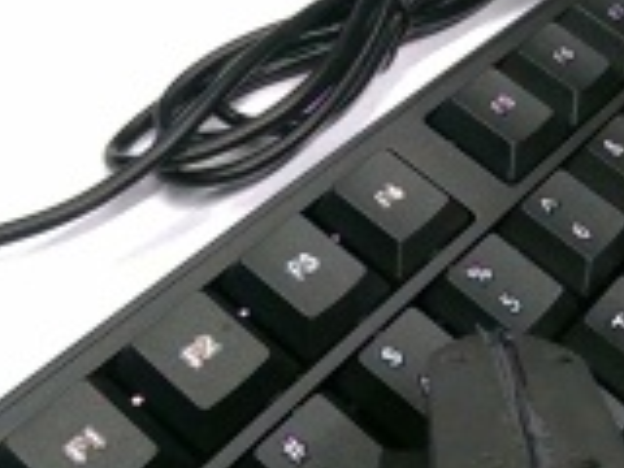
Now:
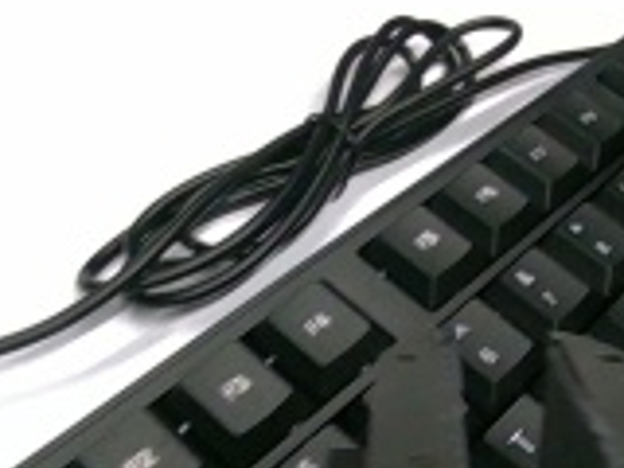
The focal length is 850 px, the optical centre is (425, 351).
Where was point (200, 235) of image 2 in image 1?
[239, 107]
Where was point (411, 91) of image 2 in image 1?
out of view
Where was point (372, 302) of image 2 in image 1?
[446, 174]
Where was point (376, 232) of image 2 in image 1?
[439, 100]
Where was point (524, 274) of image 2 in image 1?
[612, 143]
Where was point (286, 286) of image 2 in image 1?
[347, 157]
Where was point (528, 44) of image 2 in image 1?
out of view
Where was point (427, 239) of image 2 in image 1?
[503, 104]
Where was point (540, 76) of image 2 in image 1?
out of view
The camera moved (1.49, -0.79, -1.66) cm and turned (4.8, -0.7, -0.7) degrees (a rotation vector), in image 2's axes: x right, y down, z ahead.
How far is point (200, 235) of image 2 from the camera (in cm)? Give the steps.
Same point in image 1: (239, 107)
Lens distortion: small
With the camera's turn undone = (239, 107) rotated by (-4.8, 0.7, 0.7) degrees = (256, 181)
Parallax in x = 256 - 200 = 56 px
Pixels from centre = 256 - 425 = -169 px
Depth = (focal length * move right - pixels from centre * move ahead) / parallax = (850 * 1.49 - (-169) * (-1.66)) / 56 = (1266.5 - 280.54) / 56 = 985.96 / 56 = 17.6 cm
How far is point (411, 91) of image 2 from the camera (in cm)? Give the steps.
Same point in image 1: out of view, so can't triangulate
Estimated depth: about 21.4 cm
